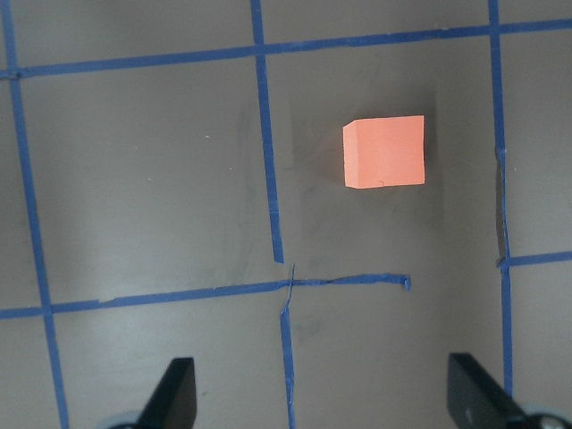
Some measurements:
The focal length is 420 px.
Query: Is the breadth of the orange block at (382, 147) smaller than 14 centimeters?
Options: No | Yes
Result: Yes
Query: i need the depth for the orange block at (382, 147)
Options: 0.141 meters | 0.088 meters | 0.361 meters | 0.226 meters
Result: 0.361 meters
